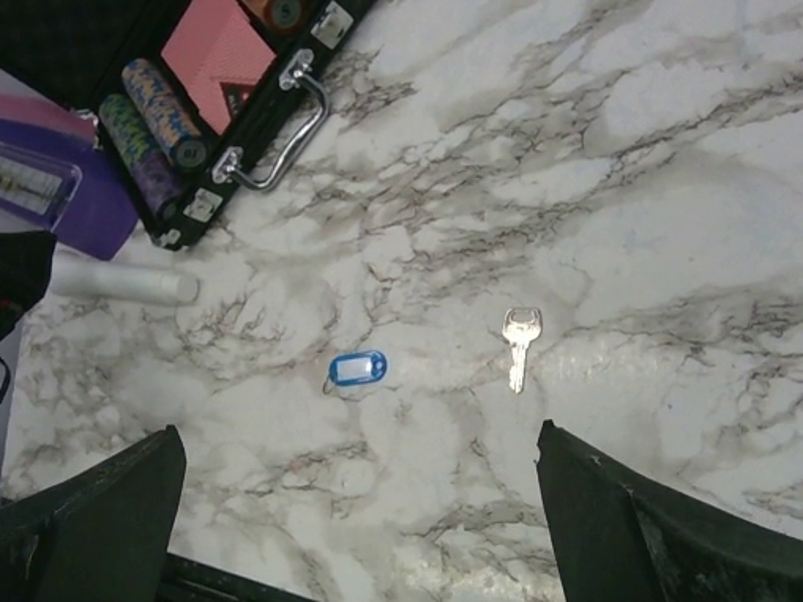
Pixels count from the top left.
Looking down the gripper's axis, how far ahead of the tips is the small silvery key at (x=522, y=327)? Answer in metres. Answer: 0.183
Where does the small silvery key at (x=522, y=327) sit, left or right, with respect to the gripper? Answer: right
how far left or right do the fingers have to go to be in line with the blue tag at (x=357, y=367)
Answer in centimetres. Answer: left 1.2
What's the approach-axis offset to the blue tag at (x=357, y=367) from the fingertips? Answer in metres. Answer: 0.206
